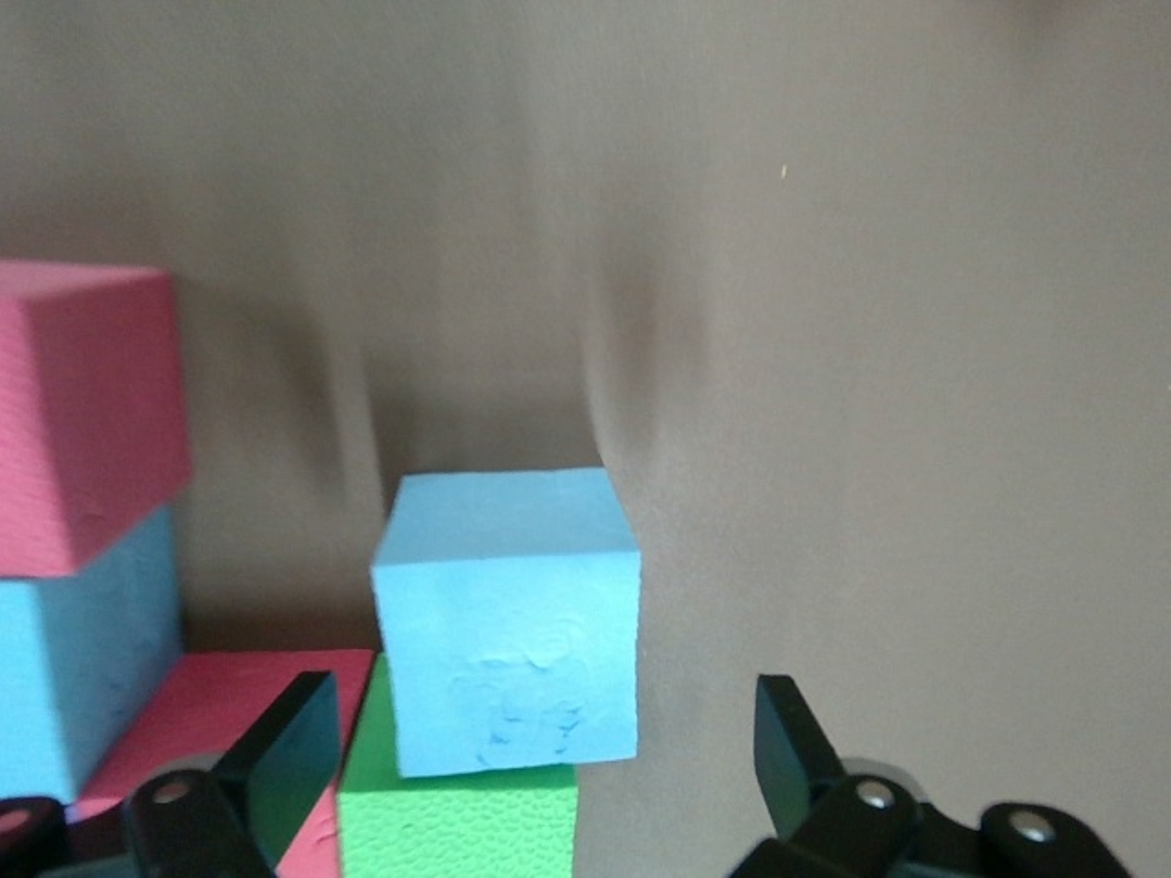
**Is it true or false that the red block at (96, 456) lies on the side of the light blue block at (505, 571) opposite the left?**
False.

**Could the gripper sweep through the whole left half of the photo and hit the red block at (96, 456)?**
Yes.

